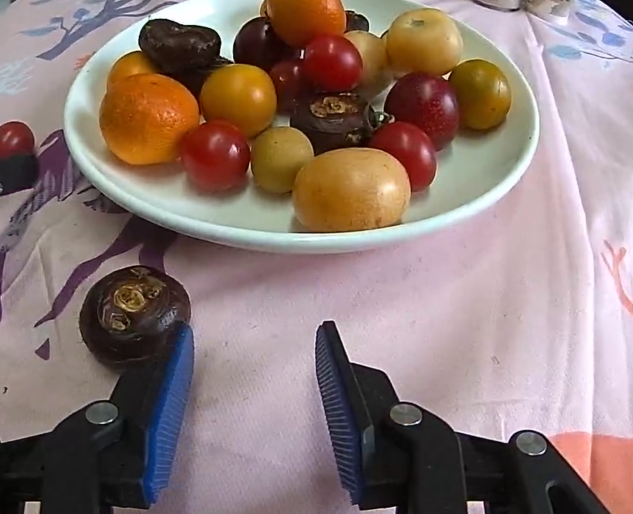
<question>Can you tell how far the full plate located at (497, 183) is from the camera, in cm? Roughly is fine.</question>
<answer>Approximately 16 cm.</answer>
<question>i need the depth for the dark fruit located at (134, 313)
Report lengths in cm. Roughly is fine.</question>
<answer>Approximately 13 cm.</answer>
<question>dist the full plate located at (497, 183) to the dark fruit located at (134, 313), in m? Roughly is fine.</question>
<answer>Approximately 0.14 m.</answer>
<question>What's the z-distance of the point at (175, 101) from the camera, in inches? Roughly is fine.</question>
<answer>Approximately 7 in.</answer>
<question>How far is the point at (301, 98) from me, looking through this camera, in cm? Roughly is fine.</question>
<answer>Approximately 20 cm.</answer>
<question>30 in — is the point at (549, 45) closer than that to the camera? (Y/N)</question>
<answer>Y.</answer>
